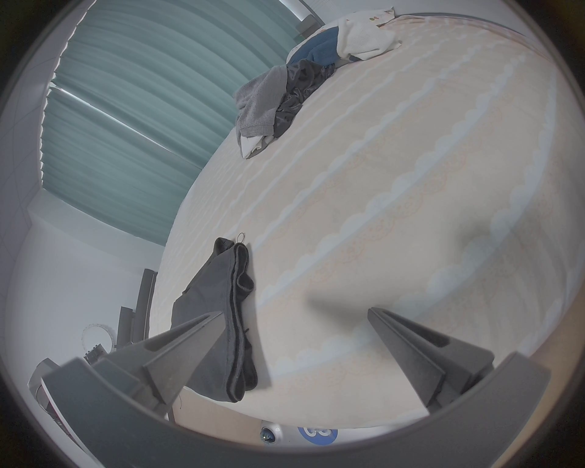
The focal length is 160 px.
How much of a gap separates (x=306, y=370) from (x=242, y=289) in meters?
0.11

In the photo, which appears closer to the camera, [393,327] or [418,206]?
[393,327]

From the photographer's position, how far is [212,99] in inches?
40.57

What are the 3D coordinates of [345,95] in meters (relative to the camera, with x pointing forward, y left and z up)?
(0.212, -0.094, 0.242)

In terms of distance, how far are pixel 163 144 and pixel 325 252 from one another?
1.91 metres

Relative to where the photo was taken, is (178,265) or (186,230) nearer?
(178,265)

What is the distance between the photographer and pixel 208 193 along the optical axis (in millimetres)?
580

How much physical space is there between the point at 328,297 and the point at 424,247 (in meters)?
0.08

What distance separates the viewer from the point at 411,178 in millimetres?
106

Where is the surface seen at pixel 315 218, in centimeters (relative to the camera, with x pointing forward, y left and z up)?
(16.1, -2.4, 1.6)

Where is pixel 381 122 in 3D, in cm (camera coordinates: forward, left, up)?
(14.4, -10.4, 12.9)

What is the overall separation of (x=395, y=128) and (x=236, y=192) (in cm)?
32.0

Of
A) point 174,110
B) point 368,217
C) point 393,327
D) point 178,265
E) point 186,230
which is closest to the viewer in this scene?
point 393,327

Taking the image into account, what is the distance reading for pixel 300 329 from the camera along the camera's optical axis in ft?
0.41

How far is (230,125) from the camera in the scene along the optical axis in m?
1.26

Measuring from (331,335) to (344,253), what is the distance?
0.07 meters

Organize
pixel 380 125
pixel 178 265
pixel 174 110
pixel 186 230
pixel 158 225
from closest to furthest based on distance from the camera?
pixel 380 125 < pixel 178 265 < pixel 186 230 < pixel 174 110 < pixel 158 225

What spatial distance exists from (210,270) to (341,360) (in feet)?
0.71

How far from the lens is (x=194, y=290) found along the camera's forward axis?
24.9cm

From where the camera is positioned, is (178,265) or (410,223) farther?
(178,265)

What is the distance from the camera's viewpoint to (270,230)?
20.5 cm

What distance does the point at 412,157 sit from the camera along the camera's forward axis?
0.11 m

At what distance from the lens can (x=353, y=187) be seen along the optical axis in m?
0.14
